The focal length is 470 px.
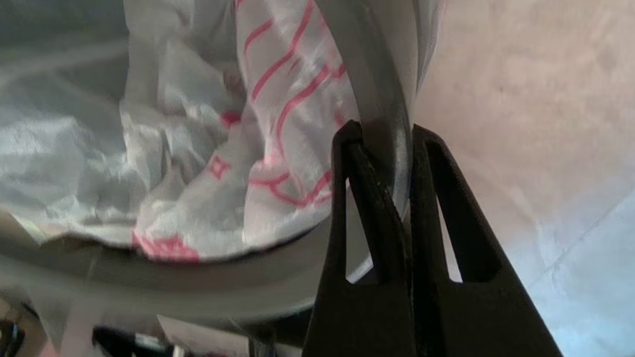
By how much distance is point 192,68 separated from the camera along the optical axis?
197 millimetres

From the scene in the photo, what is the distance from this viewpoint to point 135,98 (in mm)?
201

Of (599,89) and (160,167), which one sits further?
(599,89)

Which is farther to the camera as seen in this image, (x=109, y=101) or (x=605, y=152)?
(x=605, y=152)

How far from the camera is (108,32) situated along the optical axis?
0.21 meters

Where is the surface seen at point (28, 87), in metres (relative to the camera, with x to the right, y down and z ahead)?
(-0.113, -0.036, 0.192)

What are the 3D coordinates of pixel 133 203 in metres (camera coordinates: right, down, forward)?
(-0.072, 0.010, 0.192)

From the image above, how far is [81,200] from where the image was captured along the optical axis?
0.637 feet

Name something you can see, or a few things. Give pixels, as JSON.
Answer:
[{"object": "dark grey hoop", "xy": [358, 54]}]

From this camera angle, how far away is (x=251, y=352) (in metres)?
0.43

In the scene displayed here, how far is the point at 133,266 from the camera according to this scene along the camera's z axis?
203mm

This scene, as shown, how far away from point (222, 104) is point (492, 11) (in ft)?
0.92

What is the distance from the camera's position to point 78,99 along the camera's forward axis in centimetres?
19.6

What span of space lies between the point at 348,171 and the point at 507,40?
0.34 meters

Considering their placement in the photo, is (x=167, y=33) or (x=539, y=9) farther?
(x=539, y=9)

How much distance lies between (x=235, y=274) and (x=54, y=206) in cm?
7.7

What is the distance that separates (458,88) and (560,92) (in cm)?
9.5

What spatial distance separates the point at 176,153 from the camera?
19.1 cm
